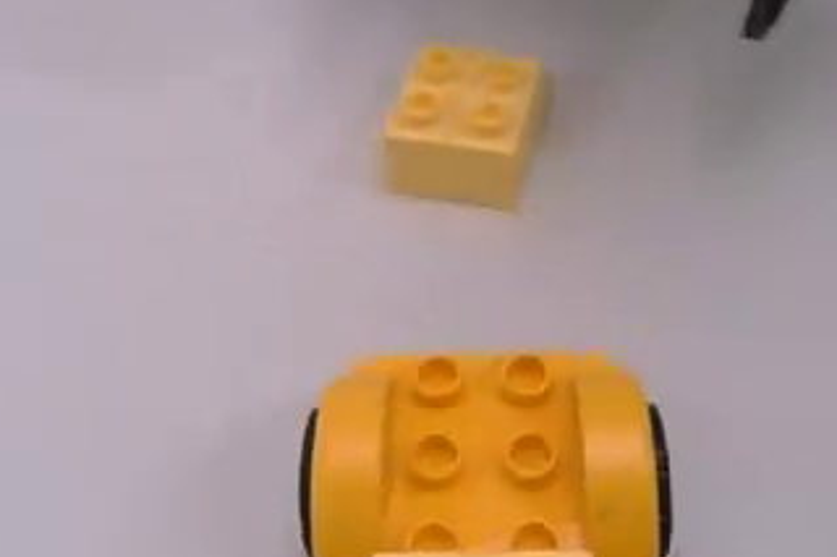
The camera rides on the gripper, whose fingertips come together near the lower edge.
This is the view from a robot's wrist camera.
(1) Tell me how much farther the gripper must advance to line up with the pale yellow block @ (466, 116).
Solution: About 14.8 cm.
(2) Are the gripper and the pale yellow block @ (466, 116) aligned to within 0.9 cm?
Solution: no
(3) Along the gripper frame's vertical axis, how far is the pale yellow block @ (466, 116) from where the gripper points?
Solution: 2.1 cm down.
